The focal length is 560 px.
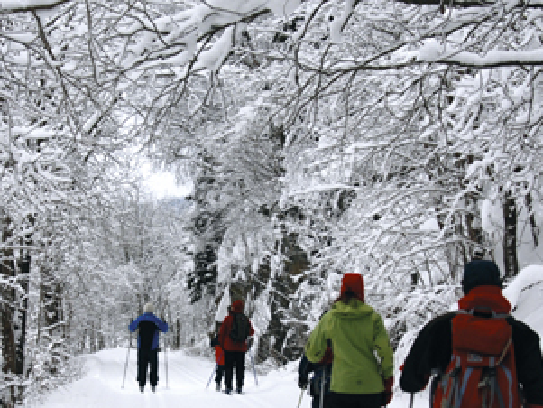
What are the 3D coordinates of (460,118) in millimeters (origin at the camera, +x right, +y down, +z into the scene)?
(2080, -911, 6539)

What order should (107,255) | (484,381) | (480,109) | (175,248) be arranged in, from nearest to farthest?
(484,381)
(480,109)
(107,255)
(175,248)

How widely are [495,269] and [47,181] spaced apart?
6.32 metres

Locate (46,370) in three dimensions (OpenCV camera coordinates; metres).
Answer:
(-5.08, 3.75, 12.03)

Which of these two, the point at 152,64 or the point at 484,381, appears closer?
the point at 484,381

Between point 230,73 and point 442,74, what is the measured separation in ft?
16.6

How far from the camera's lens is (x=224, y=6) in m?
3.30

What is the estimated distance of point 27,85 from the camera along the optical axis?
155 inches

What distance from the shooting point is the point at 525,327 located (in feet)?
9.89

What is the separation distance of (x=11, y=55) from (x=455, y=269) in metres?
6.49

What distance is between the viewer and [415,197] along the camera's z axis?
8362mm

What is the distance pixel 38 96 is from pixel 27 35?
3.03 feet

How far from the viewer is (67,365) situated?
13.1 meters

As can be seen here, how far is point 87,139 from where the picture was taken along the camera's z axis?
4.24 metres

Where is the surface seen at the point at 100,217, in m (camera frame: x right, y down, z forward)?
(-3.66, 0.31, 11.84)

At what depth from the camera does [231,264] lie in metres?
17.3

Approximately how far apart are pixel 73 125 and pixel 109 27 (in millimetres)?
805

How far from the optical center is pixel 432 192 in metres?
8.32

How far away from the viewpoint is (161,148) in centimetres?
580

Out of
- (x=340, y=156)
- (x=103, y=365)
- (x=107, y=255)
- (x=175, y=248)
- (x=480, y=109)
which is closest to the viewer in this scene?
(x=480, y=109)

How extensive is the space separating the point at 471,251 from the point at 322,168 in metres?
2.85

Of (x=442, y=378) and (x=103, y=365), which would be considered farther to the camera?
(x=103, y=365)

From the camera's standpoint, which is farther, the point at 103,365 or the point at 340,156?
the point at 103,365
